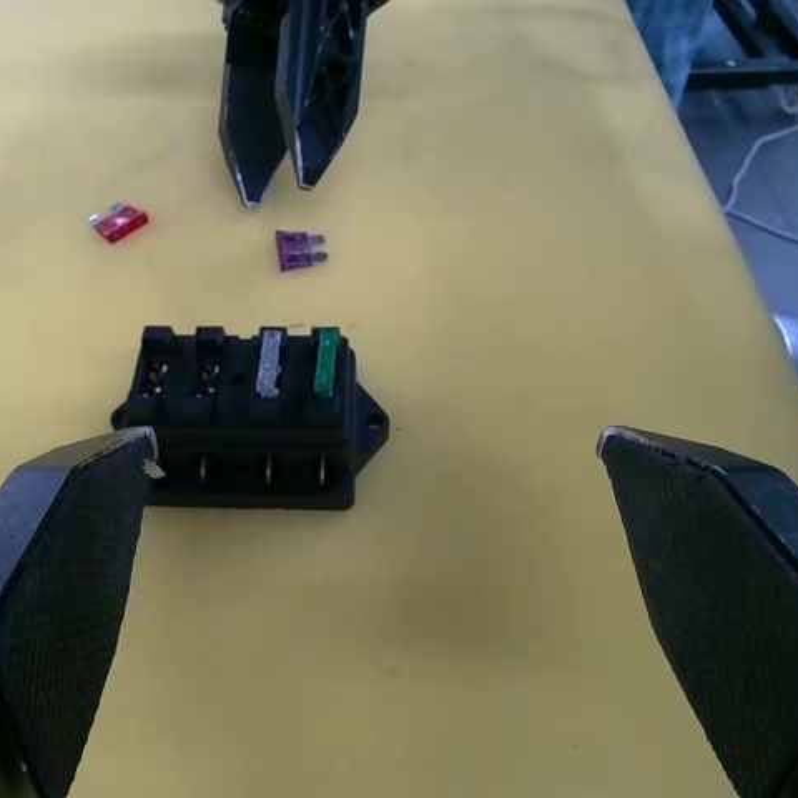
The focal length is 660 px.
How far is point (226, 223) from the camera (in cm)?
25.2
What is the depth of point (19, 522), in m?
0.067
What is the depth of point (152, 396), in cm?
16.7
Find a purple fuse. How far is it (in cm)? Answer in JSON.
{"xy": [295, 245], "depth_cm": 24.1}
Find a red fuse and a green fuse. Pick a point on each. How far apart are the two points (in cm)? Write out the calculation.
Red fuse: pixel (125, 220), depth ≈ 25.2 cm
Green fuse: pixel (328, 336), depth ≈ 17.3 cm
Gap across the image ≈ 9.3 cm
Depth gap = 25.2 − 17.3 = 7.9 cm
Total distance = √(gap across the image² + depth gap²) = √(9.3² + 7.9²) = 12.2 cm
